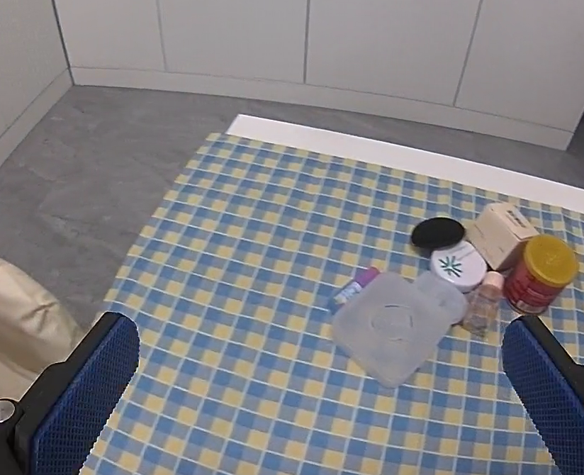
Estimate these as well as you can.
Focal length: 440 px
Operator: Which has the larger depth value, point 96,134 or point 526,445?
Options: point 96,134 | point 526,445
Robot: point 96,134
Operator: Not the pixel distance, the real one: how far is point 497,335 from point 177,383?
Options: 119.3 cm | 58.4 cm | 28.6 cm
Robot: 28.6 cm
Operator: I want to know how far point 497,335 is from the camera.
Options: 55.5 cm | 36.5 cm
Robot: 36.5 cm
Operator: Tell which is farther away: point 147,124 or point 551,62.
Options: point 551,62 | point 147,124
Robot: point 147,124
Operator: Tell me the distance between the camera and point 177,383.
Options: 23.0 cm | 33.8 cm
Robot: 33.8 cm
